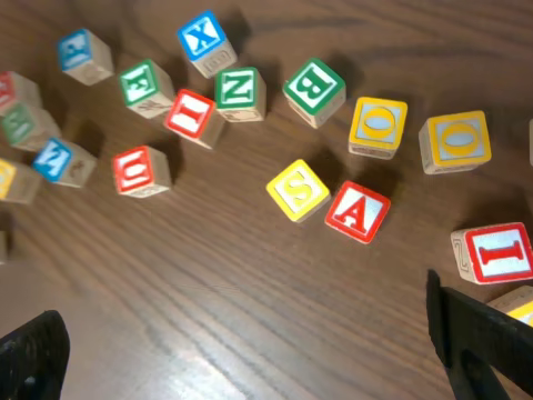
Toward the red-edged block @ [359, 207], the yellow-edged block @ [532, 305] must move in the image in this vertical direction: up.
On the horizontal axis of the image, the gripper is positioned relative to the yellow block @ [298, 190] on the left.
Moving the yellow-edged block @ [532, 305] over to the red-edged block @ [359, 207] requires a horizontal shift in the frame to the left.
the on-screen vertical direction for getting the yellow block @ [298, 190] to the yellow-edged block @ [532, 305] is down
